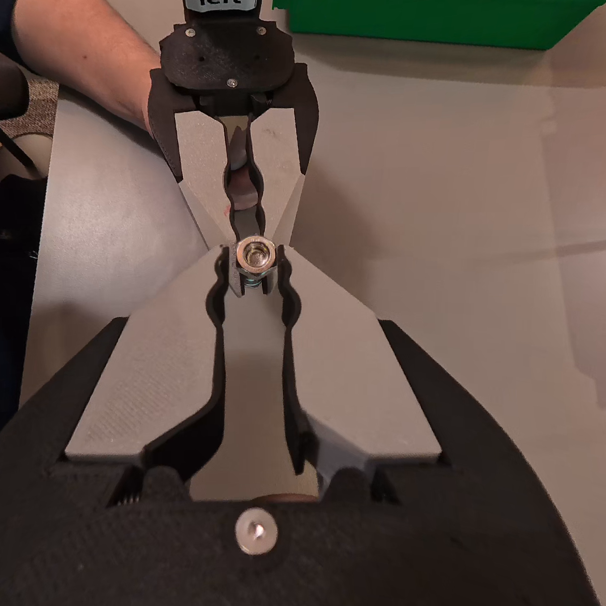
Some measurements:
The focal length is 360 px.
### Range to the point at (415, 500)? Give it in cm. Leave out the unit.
6

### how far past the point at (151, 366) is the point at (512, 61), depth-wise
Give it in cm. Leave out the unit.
30

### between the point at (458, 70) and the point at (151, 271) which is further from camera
point at (458, 70)

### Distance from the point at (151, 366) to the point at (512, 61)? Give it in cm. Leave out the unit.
46

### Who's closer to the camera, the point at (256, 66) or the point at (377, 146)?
point at (256, 66)

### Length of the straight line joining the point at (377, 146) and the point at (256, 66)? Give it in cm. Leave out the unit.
18

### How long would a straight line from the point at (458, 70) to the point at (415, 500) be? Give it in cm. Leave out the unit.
43

